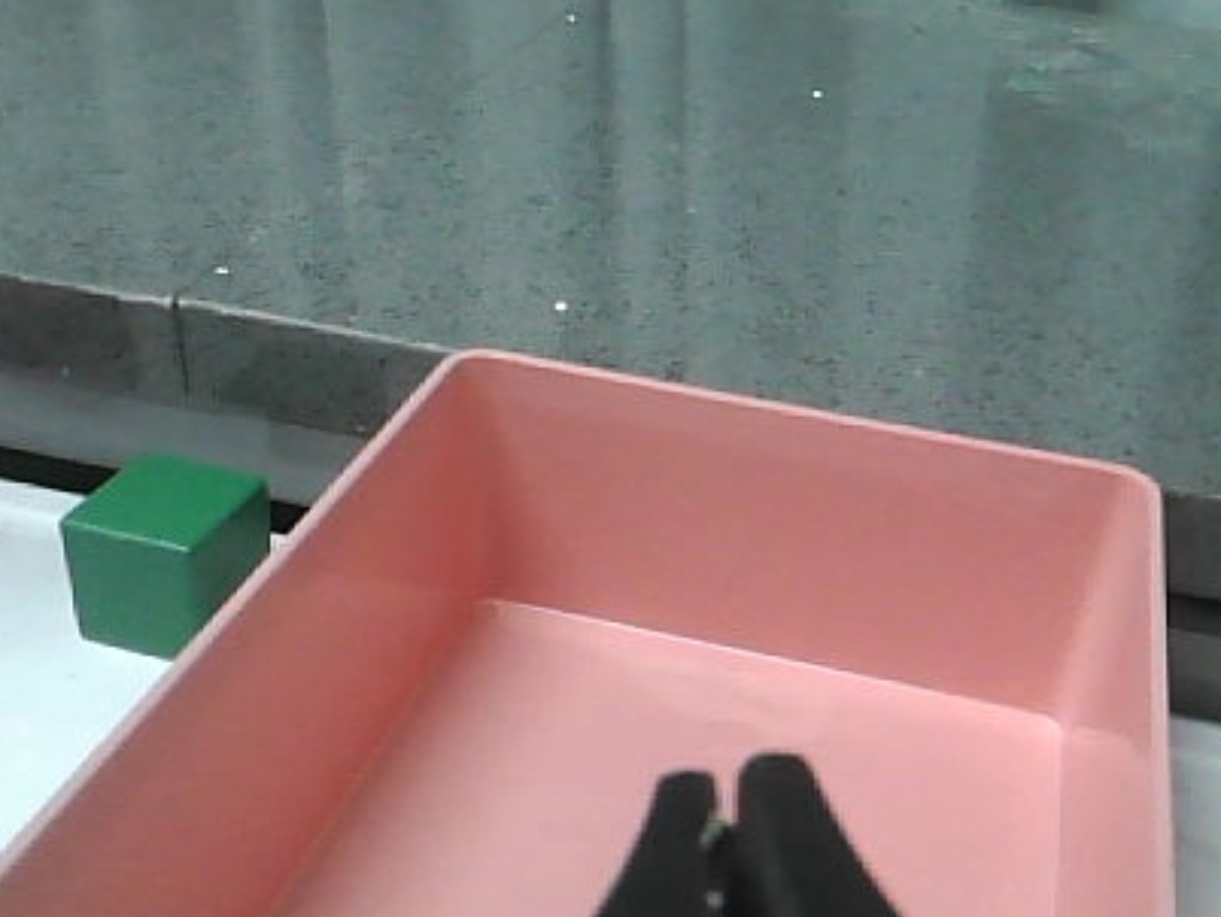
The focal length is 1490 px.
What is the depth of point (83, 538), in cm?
49.9
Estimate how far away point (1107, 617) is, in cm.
47.8
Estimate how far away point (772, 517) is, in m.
0.511
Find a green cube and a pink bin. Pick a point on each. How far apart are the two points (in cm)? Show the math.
Green cube: pixel (174, 532), depth ≈ 49.8 cm
Pink bin: pixel (581, 581), depth ≈ 54.2 cm
Offset in the image plane ≈ 13.2 cm
Depth offset = 54.2 − 49.8 = 4.4 cm
Distance = √(offset in the image plane² + depth offset²) = √(13.2² + 4.4²) = 13.9 cm
